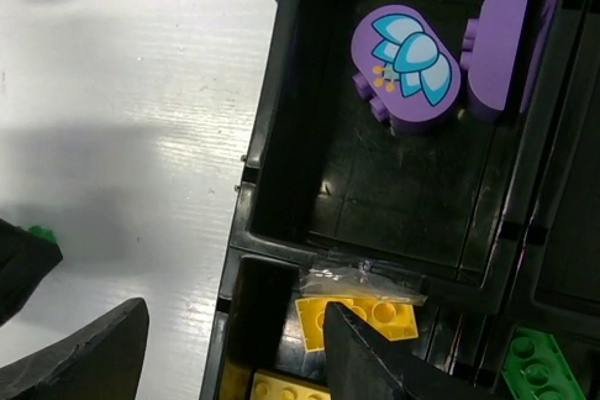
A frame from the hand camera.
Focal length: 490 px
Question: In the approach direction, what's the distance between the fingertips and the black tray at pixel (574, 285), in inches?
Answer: Roughly 2.7 in.

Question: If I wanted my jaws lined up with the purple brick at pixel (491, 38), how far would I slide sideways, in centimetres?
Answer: Right: 11.7 cm.

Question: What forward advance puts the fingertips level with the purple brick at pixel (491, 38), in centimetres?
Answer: Roughly 14.0 cm.

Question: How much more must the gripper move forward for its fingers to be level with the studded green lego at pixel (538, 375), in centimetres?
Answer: Roughly 2.9 cm.

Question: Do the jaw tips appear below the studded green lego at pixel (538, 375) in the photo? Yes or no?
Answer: No.

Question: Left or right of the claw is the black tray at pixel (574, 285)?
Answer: Right.

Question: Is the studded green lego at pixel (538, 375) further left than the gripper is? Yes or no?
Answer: No.

